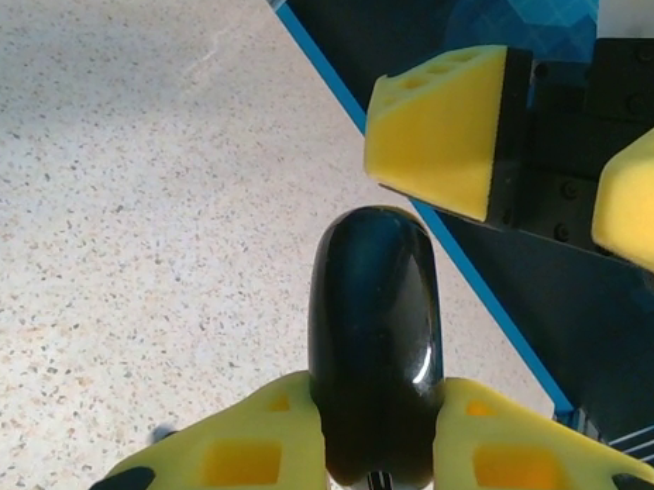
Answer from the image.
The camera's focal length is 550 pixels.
deeper object, the spot at (271, 418) vs the spot at (127, 40): spot at (127, 40)
deeper object, the spot at (206, 289) vs the spot at (44, 378): spot at (206, 289)
deeper object, the spot at (406, 161) vs the spot at (550, 373): spot at (550, 373)
